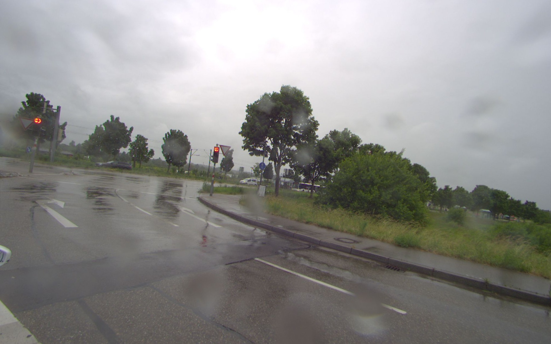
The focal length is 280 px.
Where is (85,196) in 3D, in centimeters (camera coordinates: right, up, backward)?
(-750, -63, -1111)

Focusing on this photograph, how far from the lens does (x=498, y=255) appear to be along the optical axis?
7.74 metres

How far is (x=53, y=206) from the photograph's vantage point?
801cm

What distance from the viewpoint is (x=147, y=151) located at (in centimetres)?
6894

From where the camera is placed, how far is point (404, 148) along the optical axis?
2251 centimetres

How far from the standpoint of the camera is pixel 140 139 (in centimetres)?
6603

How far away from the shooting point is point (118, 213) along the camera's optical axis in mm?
8478

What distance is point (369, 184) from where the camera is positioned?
20.4 meters

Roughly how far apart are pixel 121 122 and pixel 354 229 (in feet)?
172

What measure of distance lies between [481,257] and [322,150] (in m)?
23.5

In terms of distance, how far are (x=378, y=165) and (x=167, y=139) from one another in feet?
153

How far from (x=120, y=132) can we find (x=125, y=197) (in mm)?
43312

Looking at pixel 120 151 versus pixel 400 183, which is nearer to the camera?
pixel 400 183

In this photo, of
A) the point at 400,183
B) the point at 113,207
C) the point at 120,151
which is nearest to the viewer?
the point at 113,207

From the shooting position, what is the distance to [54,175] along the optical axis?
18452 millimetres

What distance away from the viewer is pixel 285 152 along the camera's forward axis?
26.5 metres

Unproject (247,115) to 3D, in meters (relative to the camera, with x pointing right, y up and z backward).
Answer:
(-2.72, 5.69, -26.22)

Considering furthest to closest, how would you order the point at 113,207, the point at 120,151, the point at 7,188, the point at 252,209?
the point at 120,151, the point at 252,209, the point at 7,188, the point at 113,207

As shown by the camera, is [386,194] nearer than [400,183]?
Yes

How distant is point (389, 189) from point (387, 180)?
1.74 meters

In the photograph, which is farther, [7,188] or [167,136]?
[167,136]

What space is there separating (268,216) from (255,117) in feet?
41.9

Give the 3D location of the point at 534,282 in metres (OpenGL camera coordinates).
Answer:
(5.89, -2.25, -6.46)
